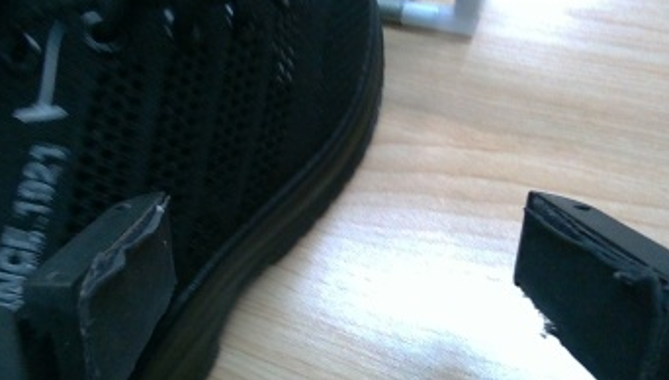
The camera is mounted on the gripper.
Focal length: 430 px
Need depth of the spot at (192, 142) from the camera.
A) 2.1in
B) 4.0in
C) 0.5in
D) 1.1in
B) 4.0in
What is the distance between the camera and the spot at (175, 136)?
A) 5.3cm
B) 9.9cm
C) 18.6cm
B) 9.9cm
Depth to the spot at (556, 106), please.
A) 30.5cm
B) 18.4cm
B) 18.4cm
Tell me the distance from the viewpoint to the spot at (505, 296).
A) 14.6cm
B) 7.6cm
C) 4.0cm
A) 14.6cm
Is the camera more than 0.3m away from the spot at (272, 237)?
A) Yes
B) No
B) No
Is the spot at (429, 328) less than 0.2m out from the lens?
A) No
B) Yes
B) Yes
